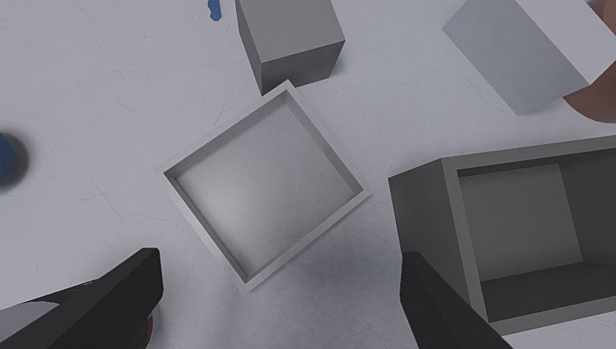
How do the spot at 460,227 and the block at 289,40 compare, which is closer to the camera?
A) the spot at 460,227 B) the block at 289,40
A)

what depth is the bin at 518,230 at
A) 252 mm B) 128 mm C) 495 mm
A)

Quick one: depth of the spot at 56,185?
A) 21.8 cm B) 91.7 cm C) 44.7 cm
A)

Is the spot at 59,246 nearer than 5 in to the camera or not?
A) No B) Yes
A)

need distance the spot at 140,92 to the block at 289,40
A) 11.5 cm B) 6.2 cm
A)

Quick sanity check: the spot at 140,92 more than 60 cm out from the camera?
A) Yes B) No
B)

